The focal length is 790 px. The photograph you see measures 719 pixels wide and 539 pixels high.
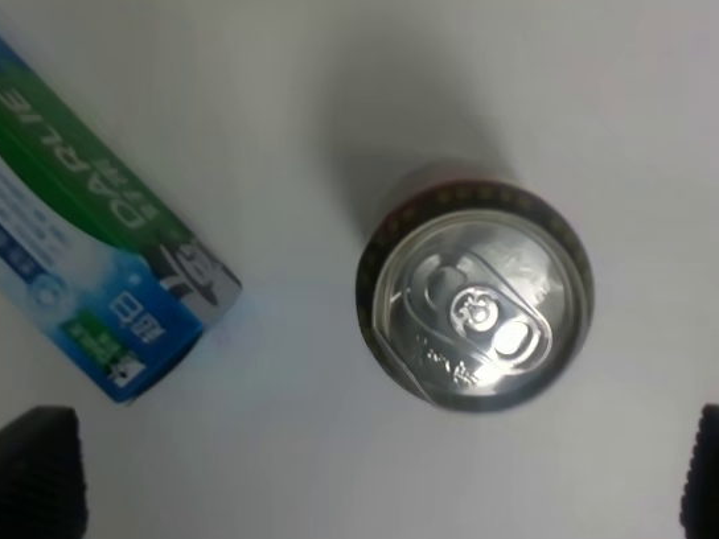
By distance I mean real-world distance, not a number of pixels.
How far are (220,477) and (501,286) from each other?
0.560 ft

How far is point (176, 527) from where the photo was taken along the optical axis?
13.09 inches

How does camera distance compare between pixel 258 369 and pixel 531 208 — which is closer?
pixel 531 208

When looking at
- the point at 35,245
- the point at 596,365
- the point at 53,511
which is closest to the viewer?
the point at 53,511

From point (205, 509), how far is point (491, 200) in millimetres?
194

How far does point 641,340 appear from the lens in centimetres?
31.0

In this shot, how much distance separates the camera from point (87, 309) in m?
0.270

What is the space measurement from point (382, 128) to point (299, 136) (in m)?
0.032

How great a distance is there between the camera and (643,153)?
0.299 metres

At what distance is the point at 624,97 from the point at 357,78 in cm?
9.9

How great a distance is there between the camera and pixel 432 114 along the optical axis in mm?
300

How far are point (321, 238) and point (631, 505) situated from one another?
0.164 metres

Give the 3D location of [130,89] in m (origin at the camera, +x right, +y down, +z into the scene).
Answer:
(-0.087, -0.068, 0.304)

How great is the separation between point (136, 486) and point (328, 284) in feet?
0.381

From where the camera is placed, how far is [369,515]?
0.328 m

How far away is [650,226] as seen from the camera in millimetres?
303

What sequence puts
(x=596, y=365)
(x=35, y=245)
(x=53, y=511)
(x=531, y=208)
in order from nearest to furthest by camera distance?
(x=53, y=511) → (x=531, y=208) → (x=35, y=245) → (x=596, y=365)

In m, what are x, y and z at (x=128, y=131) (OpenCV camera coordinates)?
(-0.088, -0.053, 0.306)

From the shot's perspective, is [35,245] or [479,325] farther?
[35,245]

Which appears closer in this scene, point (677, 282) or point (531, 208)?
point (531, 208)

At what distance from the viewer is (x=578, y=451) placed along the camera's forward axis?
1.047ft

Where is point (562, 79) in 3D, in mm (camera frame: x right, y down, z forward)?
(75, -70, 296)

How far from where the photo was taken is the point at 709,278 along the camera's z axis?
305 mm
